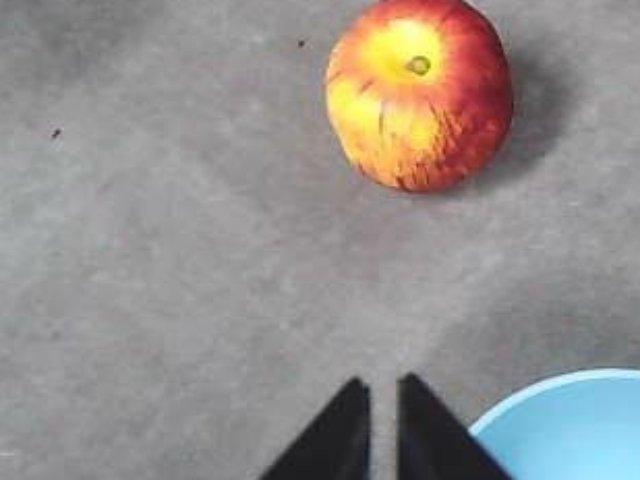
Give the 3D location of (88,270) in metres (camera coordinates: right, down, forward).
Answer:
(-0.099, 0.012, 0.407)

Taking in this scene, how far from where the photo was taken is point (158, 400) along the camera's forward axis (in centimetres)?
37.3

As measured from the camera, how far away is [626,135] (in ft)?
1.22

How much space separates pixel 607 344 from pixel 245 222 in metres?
0.16

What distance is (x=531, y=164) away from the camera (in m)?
0.38

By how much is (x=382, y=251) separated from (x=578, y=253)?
7.8cm

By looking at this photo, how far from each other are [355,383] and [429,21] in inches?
9.65

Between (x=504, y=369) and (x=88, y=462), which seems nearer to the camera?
(x=504, y=369)

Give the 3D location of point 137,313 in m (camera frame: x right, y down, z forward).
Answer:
(-0.075, 0.030, 0.392)

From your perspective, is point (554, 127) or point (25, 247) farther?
point (25, 247)

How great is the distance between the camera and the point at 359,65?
344mm

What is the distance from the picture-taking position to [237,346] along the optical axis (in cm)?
37.5

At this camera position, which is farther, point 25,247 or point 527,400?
point 25,247

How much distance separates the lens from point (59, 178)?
432mm

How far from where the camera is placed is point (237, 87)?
429 mm

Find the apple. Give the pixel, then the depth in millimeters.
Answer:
(419, 92), 333 millimeters

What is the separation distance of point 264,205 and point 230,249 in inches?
0.92

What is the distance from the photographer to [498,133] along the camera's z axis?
0.35m
